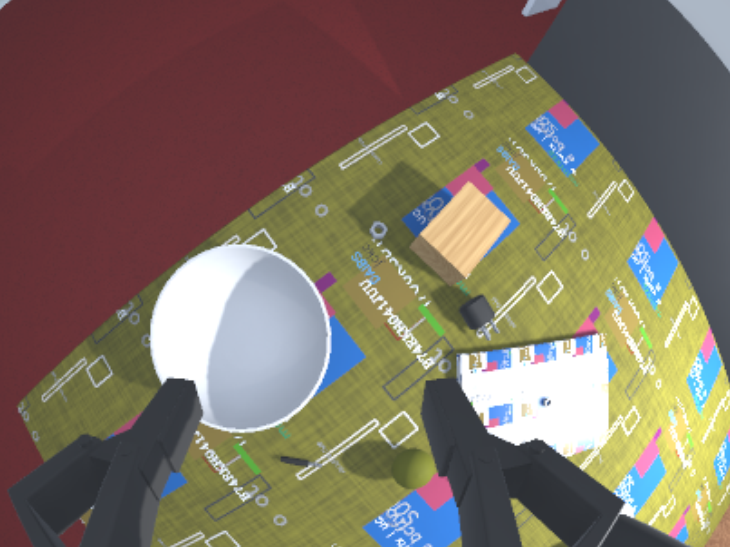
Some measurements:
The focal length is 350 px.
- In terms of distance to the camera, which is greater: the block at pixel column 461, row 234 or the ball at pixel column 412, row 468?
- the block
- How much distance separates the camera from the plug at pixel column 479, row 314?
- 34.3 cm
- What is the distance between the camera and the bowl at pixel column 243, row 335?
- 33.7 cm
